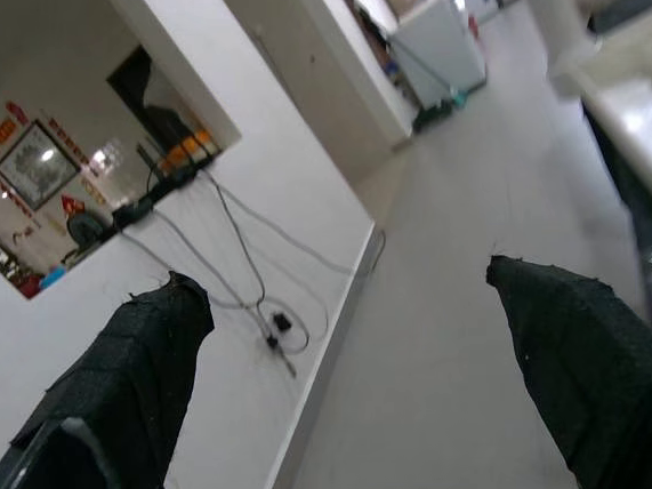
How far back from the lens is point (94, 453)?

6.4 centimetres

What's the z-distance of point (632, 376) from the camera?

6.3 centimetres

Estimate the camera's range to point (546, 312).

8.3 centimetres

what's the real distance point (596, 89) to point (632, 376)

41.4 centimetres

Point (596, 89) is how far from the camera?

39.5 centimetres

